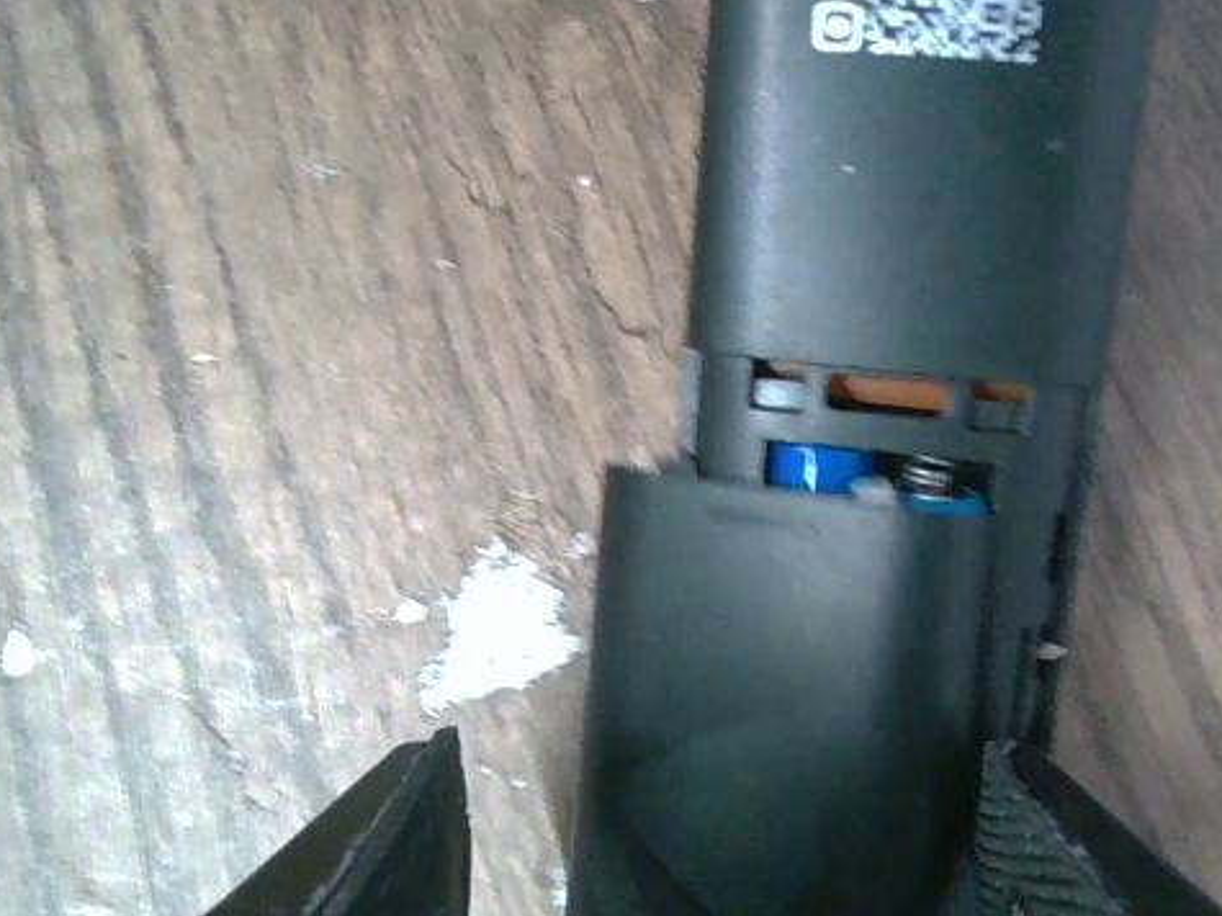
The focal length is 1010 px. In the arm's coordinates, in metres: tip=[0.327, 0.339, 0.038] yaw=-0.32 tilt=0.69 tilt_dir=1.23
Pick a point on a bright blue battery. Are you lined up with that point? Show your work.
Bright blue battery: at (819, 469)
Where the gripper would land if lowered straight down: (760, 804)
Gap right in the picture ≈ 0.006 m
Gap up in the picture ≈ 0.030 m
Picture right, in the arm's axes = (cos(yaw), sin(yaw)) = (cos(-0.32), sin(-0.32)) = (0.949, -0.315)
Picture up, in the arm's axes = (-sin(yaw), cos(yaw)) = (0.315, 0.949)
Move = gap right × picture right + gap up × picture up = 0.006 × (0.949, -0.315) + 0.030 × (0.315, 0.949) = (0.015, 0.027) m
New position = tip + move = (0.327, 0.339) + (0.015, 0.027) = (0.342, 0.366) m
Distance to move = √(0.015² + 0.027²) = 0.031 m
Lined up (within 0.02 m)? 0.031 ≥ 0.02, so no
